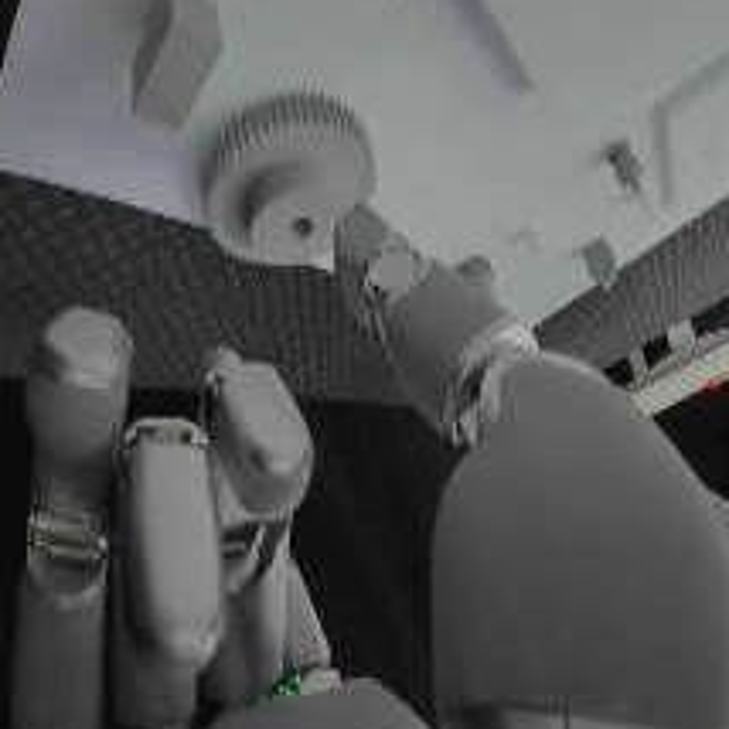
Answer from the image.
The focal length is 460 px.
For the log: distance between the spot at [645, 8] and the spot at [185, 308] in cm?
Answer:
around 21.0 cm
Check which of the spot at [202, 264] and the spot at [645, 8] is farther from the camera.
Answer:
the spot at [202, 264]
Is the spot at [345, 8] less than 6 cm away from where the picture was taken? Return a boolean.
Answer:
false
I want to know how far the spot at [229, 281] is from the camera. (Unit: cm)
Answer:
around 20.1 cm
